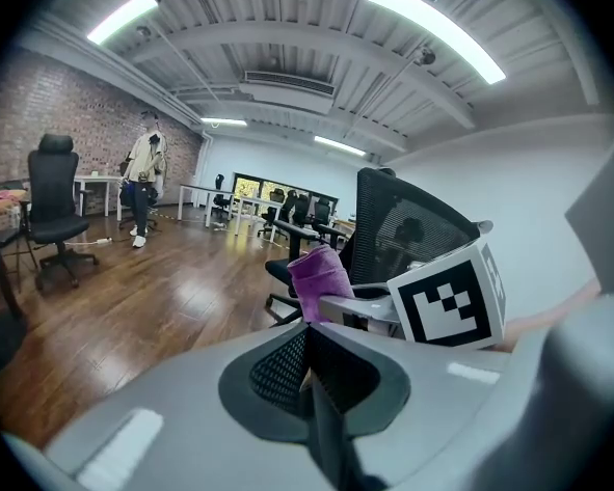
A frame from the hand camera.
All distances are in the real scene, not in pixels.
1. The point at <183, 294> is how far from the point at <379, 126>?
Around 414.0 centimeters.
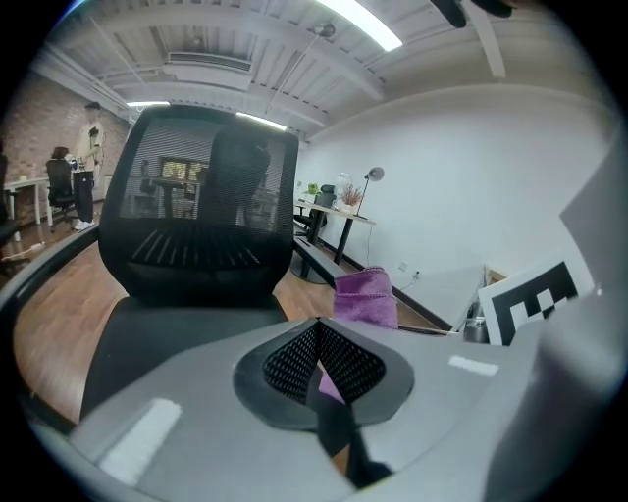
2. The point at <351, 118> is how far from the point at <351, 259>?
Around 266.3 centimeters.
